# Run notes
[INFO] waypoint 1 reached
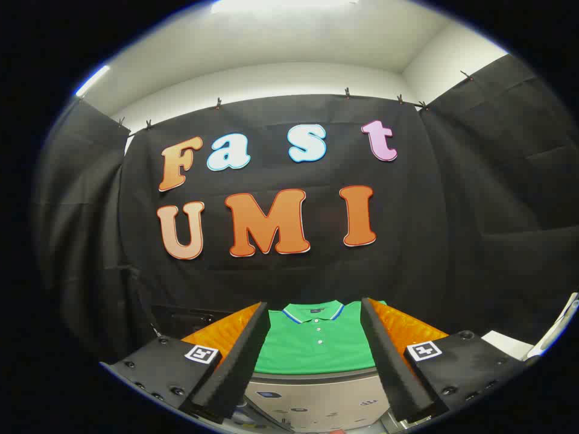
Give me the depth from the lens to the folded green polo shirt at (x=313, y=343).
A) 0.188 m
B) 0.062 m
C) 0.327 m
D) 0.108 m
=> C
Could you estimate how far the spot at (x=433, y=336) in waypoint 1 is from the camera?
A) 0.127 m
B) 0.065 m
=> B
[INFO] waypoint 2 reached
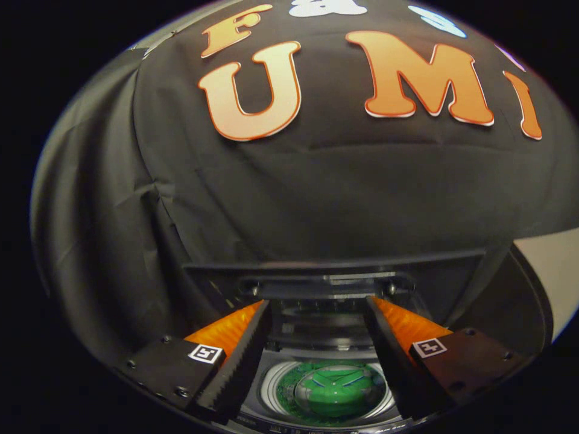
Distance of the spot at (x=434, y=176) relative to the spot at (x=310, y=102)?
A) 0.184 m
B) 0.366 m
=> B
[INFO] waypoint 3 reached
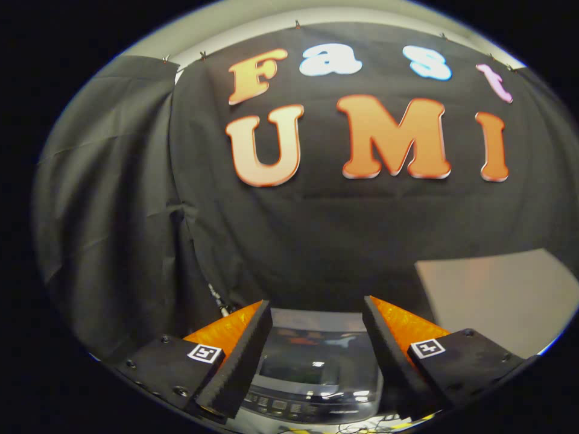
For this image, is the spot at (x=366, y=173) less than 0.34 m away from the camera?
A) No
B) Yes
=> A
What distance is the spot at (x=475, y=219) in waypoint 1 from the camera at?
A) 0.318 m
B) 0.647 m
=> B
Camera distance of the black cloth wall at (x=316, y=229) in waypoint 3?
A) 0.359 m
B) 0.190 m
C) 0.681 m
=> C
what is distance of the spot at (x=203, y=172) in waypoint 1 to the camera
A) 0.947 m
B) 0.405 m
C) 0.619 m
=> A
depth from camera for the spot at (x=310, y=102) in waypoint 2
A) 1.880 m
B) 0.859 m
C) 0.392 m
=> C
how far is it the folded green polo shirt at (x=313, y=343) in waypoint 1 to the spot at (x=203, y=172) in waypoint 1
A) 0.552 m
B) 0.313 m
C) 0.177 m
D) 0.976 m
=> D
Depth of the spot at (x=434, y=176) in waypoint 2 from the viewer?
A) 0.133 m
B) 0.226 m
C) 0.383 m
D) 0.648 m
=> C
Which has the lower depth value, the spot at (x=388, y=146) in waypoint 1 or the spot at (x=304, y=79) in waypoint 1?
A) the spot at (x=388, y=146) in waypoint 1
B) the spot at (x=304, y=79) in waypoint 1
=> A
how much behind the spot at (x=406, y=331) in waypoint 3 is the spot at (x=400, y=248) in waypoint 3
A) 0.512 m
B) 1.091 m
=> A
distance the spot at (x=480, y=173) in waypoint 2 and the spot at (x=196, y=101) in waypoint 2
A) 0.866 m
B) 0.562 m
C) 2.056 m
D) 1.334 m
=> A
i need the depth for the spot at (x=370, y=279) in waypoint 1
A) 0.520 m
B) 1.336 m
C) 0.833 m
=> C
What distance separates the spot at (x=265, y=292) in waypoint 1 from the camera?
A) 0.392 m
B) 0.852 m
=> B
